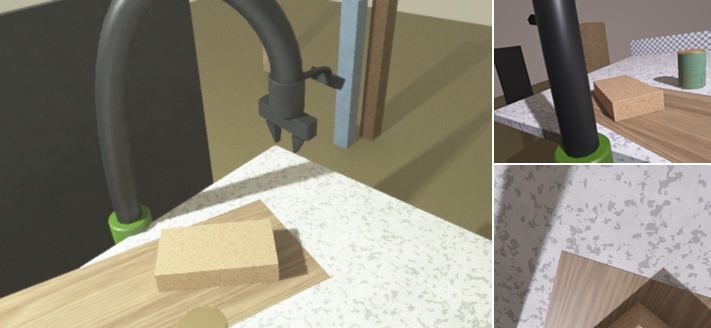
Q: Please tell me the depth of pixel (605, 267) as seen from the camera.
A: 0.298 m
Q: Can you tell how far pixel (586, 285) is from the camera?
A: 0.311 m
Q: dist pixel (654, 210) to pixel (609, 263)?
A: 0.084 m
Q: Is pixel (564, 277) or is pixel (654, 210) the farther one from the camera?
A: Pixel (564, 277)
